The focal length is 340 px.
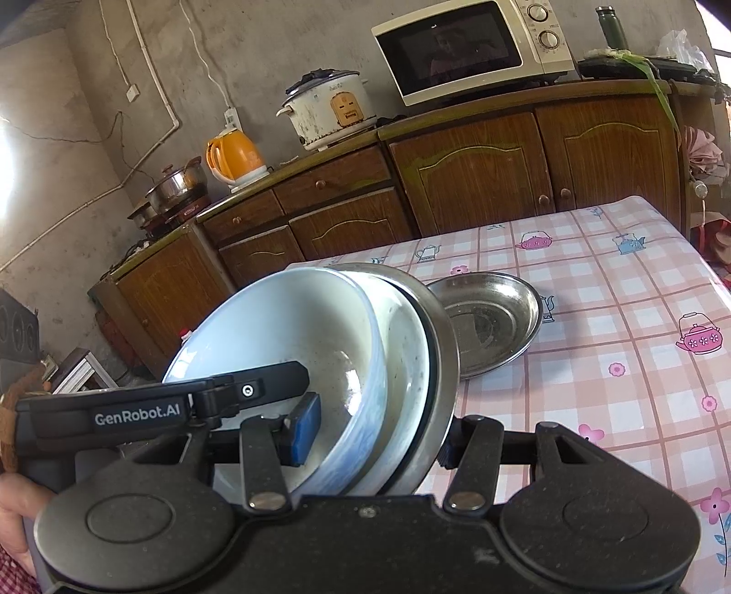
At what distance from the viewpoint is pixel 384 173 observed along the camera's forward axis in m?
0.825

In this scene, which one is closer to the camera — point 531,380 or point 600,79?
point 531,380

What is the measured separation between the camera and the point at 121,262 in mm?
1239

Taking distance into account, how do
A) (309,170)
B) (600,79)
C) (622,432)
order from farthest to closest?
(309,170) > (600,79) > (622,432)

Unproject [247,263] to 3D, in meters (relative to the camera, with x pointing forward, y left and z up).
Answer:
(1.181, 0.429, 0.209)

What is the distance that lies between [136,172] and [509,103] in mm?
2184

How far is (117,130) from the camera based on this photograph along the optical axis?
5.043 feet

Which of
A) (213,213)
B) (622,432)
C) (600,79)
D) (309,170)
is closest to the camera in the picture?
(622,432)

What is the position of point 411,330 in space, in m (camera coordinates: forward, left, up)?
(0.121, -0.016, -0.003)

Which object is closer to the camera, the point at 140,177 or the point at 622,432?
the point at 622,432

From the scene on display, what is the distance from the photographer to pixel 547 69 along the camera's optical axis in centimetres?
55.0

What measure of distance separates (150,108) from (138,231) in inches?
36.12

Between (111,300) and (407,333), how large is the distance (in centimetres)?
158.7

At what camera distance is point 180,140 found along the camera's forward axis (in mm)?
1476

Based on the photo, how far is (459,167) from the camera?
0.737 m

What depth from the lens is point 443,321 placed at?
12.1 cm

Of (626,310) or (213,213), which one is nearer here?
(626,310)

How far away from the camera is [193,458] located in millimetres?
67

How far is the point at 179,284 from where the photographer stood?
117.6cm

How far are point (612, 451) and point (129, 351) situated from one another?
6.952 feet

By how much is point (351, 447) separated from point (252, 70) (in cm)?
162.4

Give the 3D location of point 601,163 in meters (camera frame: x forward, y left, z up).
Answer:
(0.586, -0.546, 0.365)

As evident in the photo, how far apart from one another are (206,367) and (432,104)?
35.67 inches
